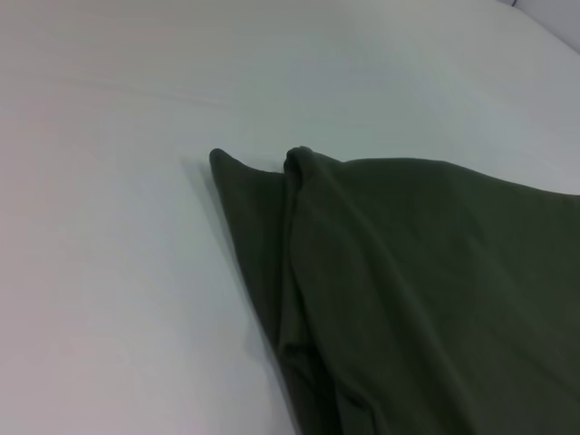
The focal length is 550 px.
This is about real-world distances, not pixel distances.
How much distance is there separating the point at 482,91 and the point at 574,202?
0.790 feet

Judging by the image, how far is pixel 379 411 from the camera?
0.214 metres

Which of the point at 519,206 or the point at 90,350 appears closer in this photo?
the point at 90,350

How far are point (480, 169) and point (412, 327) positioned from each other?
0.939ft

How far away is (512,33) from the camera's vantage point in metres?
0.948

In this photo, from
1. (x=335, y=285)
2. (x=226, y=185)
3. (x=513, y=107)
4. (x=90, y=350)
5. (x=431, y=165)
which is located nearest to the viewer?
(x=90, y=350)

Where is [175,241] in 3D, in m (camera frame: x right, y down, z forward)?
(-0.055, 0.010, 0.279)

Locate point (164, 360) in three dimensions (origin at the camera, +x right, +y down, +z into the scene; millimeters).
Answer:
(-48, 56, 224)

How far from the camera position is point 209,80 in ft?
1.397

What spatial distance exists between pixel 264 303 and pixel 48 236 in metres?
0.102

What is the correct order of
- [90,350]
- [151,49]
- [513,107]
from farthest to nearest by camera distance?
1. [513,107]
2. [151,49]
3. [90,350]

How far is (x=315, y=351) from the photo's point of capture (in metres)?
0.240

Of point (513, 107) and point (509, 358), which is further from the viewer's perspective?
point (513, 107)

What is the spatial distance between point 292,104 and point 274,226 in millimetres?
181

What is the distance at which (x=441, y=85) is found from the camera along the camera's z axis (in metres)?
0.619

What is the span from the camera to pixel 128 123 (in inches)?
13.53

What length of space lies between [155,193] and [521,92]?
57.0cm

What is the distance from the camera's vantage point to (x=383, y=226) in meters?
0.305

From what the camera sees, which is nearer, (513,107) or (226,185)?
(226,185)

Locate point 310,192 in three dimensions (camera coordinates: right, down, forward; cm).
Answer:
(1.4, -1.6, 30.0)

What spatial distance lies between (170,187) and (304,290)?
0.106 metres

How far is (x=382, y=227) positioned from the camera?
0.996 ft

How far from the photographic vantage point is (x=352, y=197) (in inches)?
12.29
